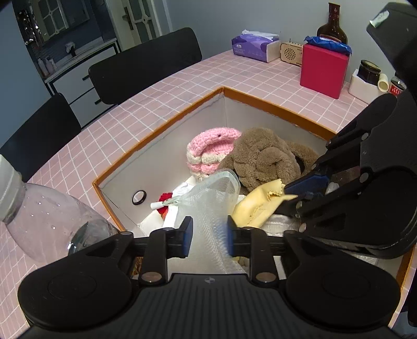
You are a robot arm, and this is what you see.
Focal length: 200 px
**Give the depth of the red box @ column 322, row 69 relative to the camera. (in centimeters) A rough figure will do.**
36 cm

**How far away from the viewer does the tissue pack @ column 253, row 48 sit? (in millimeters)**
531 mm

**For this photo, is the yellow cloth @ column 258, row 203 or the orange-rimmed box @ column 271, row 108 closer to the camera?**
the yellow cloth

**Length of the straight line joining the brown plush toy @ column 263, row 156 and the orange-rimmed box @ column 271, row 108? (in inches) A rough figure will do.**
3 in

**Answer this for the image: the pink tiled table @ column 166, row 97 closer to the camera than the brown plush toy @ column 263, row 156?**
no

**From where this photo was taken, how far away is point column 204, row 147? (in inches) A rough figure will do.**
9 in

